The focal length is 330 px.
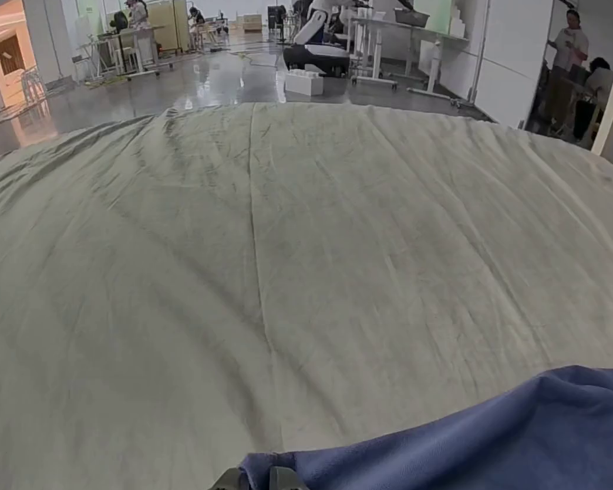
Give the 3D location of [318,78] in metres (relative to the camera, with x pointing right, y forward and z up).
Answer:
(0.137, 2.723, 1.442)

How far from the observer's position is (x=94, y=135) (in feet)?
1.947

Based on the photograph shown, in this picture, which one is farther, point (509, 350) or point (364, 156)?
point (364, 156)

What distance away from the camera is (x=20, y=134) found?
2919mm

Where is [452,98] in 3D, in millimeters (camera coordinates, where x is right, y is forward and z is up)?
(1586, 3290, 1645)

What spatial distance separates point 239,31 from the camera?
19.369 ft

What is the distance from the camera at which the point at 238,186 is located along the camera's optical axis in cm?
38.7

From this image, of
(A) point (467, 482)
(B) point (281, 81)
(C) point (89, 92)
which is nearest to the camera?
(A) point (467, 482)

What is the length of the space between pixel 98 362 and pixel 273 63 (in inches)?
193.66

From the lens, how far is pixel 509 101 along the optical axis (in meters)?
2.395

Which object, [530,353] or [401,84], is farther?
[401,84]

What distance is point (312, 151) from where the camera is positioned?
0.478 meters

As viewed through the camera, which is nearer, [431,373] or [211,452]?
[211,452]

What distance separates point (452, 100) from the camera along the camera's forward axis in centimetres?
315.3

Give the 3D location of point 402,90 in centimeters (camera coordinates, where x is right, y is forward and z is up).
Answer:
(106.0, 341.0, 172.0)

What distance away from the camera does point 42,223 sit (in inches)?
13.11

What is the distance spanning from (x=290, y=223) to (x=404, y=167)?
22.2 cm

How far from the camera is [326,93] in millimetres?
2906

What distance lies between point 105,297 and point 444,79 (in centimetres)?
433.0

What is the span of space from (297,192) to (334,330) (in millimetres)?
194

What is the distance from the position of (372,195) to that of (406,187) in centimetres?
5.7

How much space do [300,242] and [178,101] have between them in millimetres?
3233

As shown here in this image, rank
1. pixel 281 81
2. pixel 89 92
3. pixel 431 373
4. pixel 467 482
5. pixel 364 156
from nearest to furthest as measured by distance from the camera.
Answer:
pixel 467 482 < pixel 431 373 < pixel 364 156 < pixel 281 81 < pixel 89 92
